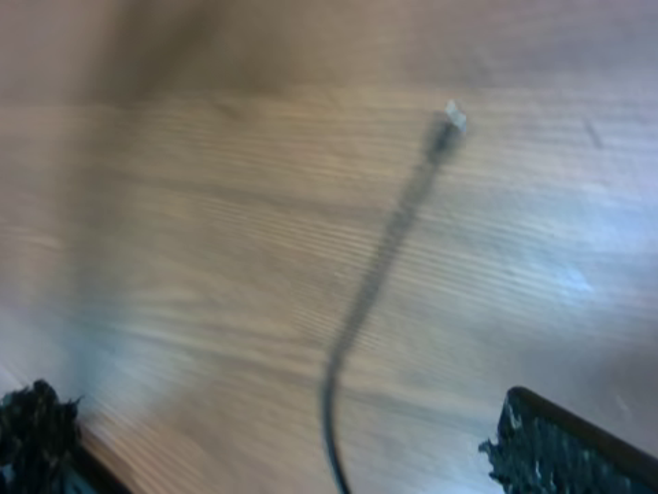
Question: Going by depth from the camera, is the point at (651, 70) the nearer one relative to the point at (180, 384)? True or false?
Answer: True

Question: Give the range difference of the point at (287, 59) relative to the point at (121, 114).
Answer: -11.4cm

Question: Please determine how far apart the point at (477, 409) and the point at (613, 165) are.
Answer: 13.3cm

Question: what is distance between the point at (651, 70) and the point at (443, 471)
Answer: 21.4cm

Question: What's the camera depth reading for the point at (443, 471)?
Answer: 24.3cm

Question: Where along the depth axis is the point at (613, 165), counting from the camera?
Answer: 20.9cm

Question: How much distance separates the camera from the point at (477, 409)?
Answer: 23.6cm

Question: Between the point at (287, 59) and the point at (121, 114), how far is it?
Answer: 21.1cm

